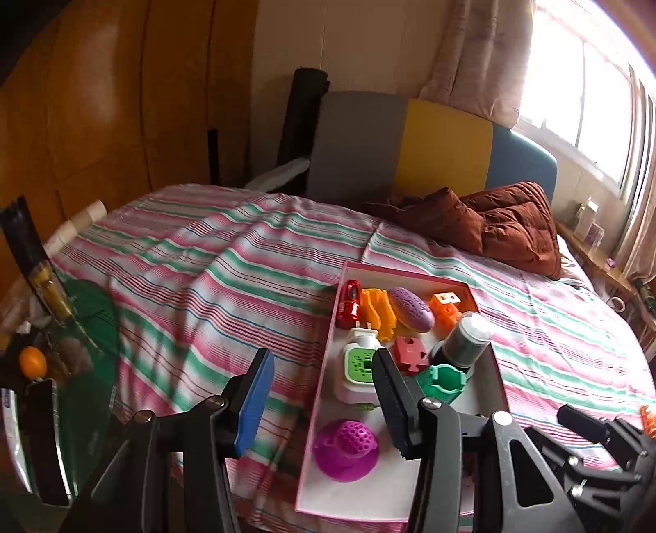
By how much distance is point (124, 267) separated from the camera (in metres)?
0.34

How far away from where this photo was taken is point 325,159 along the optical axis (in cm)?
98.6

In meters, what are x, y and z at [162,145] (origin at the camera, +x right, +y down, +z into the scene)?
(-0.624, -0.553, 0.726)

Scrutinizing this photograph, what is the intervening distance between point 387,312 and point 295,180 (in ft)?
3.07

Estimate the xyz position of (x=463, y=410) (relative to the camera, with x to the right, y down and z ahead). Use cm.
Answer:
(14.4, 12.6, 20.4)

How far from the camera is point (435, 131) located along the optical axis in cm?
79.5

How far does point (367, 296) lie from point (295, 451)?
185 millimetres

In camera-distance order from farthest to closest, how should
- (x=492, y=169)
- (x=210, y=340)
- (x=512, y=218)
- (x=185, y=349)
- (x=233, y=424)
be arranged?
(x=492, y=169) > (x=512, y=218) > (x=210, y=340) > (x=185, y=349) > (x=233, y=424)

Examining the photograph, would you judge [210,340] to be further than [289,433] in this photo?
Yes

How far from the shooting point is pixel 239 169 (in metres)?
1.29

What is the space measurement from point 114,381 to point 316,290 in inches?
11.17

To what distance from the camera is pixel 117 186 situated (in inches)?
23.11

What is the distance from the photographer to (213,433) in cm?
6.0

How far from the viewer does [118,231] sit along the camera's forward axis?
0.45m

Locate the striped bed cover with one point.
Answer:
[197,279]

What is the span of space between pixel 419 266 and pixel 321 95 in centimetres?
103.5

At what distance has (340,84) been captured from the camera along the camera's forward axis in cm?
95.8

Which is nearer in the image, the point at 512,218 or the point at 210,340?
the point at 210,340
